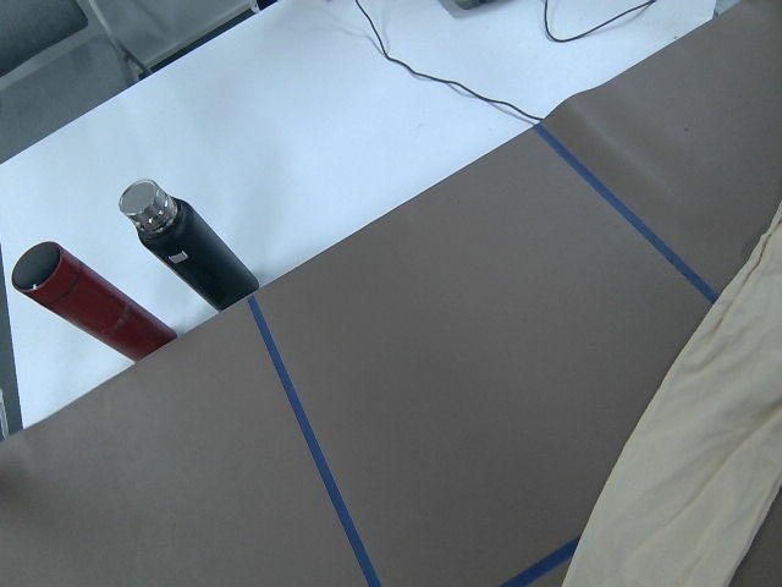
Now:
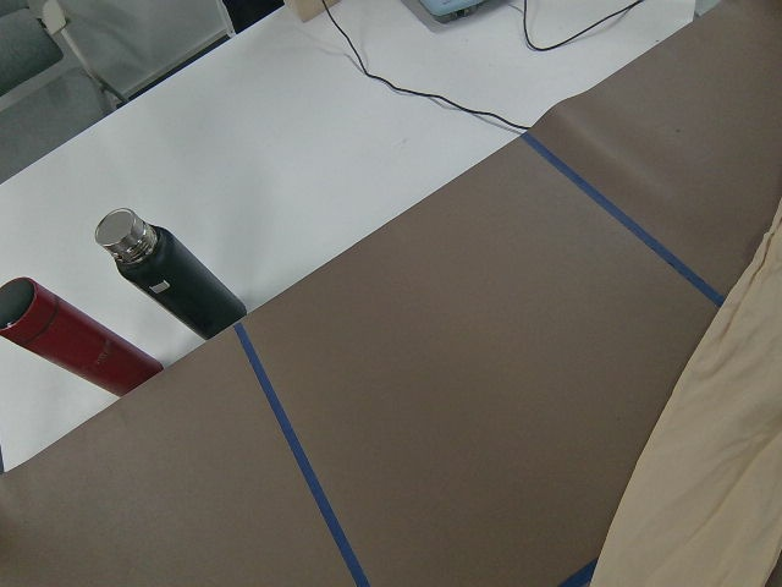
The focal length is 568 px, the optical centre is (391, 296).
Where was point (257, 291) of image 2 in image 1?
[269, 266]
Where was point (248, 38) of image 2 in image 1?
[273, 15]
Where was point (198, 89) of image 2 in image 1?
[220, 65]
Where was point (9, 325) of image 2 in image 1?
[34, 287]
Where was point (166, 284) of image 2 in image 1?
[184, 255]
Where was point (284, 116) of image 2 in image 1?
[303, 96]
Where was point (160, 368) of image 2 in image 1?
[175, 336]
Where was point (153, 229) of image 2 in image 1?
[174, 201]
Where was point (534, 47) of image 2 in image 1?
[553, 37]
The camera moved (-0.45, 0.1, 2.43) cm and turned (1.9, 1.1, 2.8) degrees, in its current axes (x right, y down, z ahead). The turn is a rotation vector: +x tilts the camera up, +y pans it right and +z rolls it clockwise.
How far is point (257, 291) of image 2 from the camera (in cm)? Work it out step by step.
Match in image 1: (269, 266)
Lens distortion: small
Corrected for the turn = (269, 266) rotated by (-1.9, -1.1, -2.8) degrees = (257, 291)
Disparity in x = 257 - 257 = 0 px, too small to triangulate
Depth by eye ≈ 79.3 cm
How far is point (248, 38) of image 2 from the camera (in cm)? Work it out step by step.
Match in image 1: (273, 15)
Lens distortion: small
Corrected for the turn = (273, 15) rotated by (-1.9, -1.1, -2.8) degrees = (250, 43)
Disparity in y = 43 - 38 = 5 px, too small to triangulate
Depth by eye ≈ 110.3 cm
